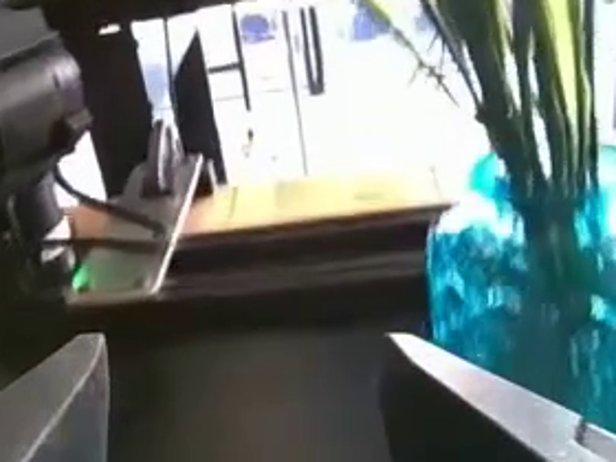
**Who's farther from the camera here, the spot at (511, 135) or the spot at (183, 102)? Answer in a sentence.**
The spot at (183, 102) is more distant.

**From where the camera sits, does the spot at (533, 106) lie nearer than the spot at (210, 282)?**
yes

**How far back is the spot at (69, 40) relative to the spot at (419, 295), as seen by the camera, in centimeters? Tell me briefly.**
37.0 cm behind.

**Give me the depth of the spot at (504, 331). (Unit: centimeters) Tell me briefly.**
About 16.8 cm from the camera.

